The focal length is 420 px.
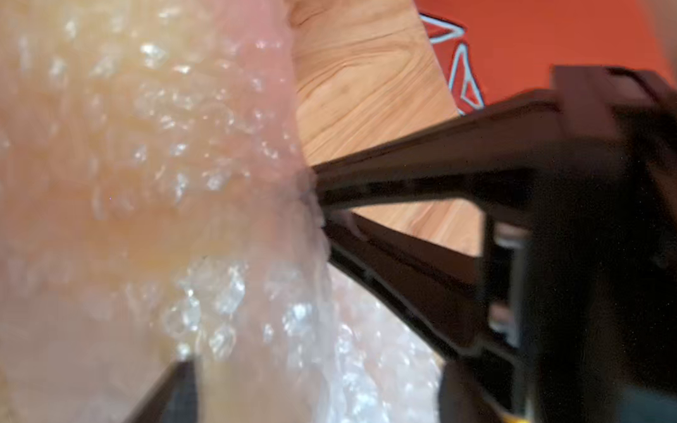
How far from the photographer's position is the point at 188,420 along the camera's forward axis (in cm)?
9.6

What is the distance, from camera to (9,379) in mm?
133

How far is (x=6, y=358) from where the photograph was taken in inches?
5.22

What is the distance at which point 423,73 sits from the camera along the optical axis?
374 mm

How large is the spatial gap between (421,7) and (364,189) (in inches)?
16.48

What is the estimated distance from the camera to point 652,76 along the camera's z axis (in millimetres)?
112

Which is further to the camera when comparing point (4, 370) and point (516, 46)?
point (516, 46)

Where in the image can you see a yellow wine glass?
[72, 51]

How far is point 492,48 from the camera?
45.8 centimetres

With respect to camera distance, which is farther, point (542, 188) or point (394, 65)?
point (394, 65)

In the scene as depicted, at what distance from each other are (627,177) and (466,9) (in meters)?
0.426

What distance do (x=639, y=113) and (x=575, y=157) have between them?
0.027m

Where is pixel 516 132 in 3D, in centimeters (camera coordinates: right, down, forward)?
(4.1, -1.8, 9.9)

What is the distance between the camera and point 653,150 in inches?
3.54

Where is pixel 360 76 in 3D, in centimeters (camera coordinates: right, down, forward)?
(1.6, -9.2, 29.8)

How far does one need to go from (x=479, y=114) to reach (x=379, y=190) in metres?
0.033

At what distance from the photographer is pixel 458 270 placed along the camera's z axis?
0.458 feet
